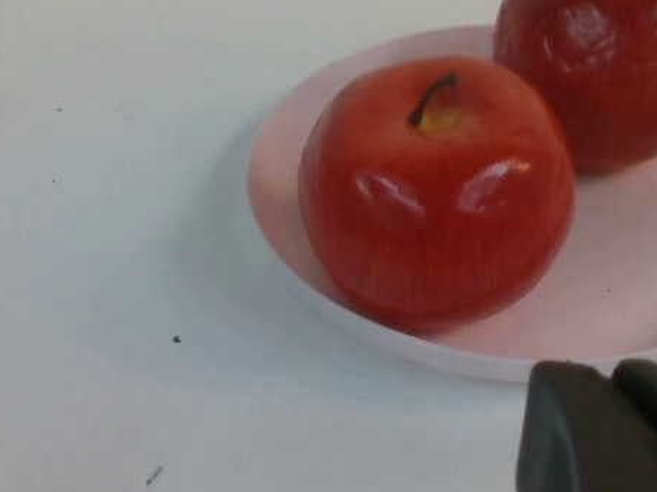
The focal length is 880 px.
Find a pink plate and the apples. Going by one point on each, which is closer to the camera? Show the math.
Pink plate: at (278, 193), depth ≈ 32.8 cm
Apples: at (434, 193), depth ≈ 22.6 cm
Depths: 22.6 < 32.8
Answer: apples
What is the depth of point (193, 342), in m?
0.29
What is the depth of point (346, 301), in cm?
28.3
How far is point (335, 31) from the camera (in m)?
0.43
